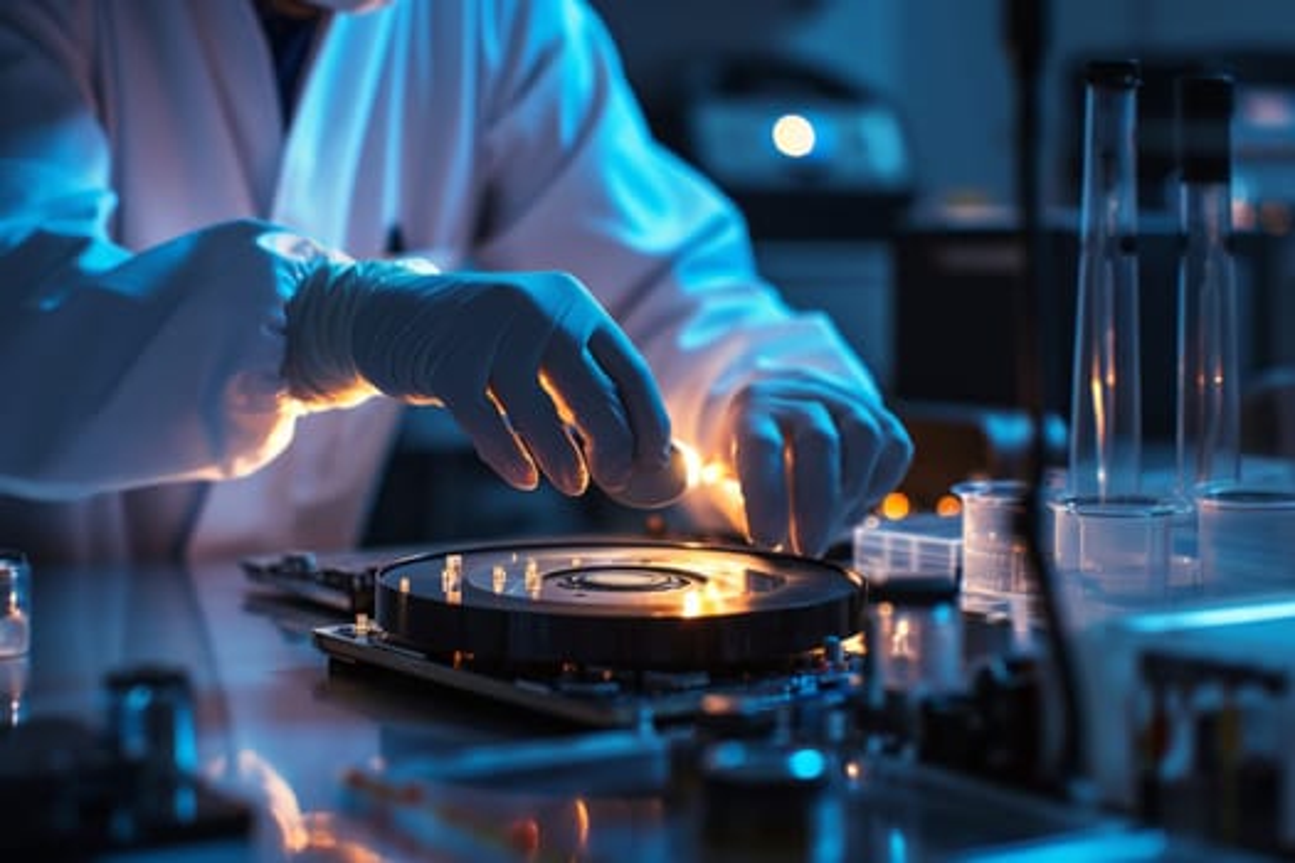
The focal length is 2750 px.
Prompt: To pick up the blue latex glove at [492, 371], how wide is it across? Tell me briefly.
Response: I'd estimate 8 cm.

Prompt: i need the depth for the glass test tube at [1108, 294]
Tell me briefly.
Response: Approximately 132 cm.

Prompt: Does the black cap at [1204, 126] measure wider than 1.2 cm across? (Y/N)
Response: Y.

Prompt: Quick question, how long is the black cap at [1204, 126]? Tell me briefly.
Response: Somewhere around 5 cm.

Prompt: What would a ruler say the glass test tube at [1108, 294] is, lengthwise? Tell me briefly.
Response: It's 21 cm long.

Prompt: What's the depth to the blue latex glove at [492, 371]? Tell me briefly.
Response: It's 135 cm away.

